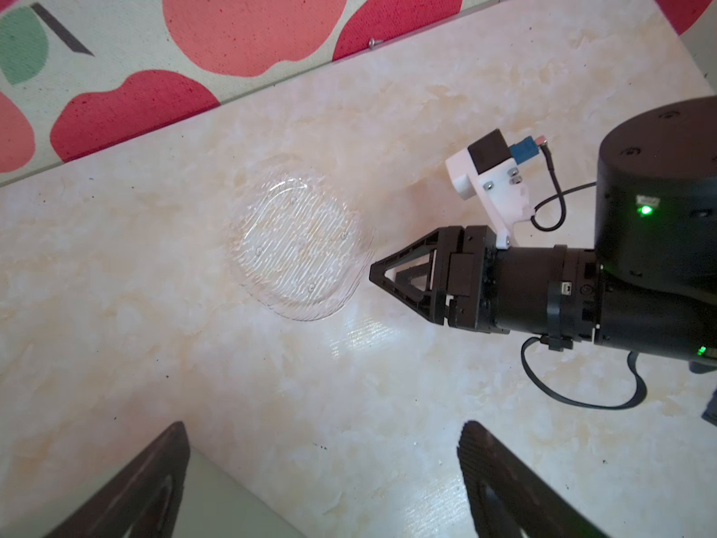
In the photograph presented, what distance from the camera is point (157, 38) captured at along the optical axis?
0.26 m

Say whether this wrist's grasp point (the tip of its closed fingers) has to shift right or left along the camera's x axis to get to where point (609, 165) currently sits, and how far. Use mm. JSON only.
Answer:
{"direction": "right", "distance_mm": 116}

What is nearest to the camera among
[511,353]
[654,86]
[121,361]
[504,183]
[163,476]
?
[163,476]

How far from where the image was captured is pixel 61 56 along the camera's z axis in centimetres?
22.7

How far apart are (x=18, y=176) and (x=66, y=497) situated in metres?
0.32

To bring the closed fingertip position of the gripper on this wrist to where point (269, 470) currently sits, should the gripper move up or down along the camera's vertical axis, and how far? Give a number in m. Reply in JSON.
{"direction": "down", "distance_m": 0.128}

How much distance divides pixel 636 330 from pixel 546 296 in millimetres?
41

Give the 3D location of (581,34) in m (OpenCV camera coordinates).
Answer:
(0.279, -0.278, 0.410)

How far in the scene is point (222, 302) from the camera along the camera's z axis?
29.5cm

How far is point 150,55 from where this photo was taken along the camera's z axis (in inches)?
10.36

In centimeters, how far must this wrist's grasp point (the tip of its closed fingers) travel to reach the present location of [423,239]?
17.2

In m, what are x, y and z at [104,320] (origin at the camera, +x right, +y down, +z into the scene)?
(-0.255, 0.048, 0.275)

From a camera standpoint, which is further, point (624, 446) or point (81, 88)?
point (624, 446)

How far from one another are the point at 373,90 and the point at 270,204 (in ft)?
0.58

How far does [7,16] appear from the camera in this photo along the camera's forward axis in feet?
0.62

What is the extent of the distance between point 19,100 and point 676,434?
2.282 feet

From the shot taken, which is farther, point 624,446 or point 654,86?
point 654,86

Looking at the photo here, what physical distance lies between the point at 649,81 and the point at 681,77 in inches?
1.73

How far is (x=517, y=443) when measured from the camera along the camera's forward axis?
317 mm

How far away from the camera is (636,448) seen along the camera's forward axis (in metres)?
0.33

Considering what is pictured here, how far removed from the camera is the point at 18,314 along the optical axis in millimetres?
263

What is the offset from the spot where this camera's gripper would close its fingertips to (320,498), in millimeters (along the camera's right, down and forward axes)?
(-26, 151, 187)

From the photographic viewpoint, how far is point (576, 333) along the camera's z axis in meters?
0.20

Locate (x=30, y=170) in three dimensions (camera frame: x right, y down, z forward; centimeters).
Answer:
(-36.6, -10.3, 29.4)

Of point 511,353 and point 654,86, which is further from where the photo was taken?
point 654,86

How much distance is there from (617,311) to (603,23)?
1.420ft

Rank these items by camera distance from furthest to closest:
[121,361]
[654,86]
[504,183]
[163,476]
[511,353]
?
[654,86] → [511,353] → [121,361] → [504,183] → [163,476]
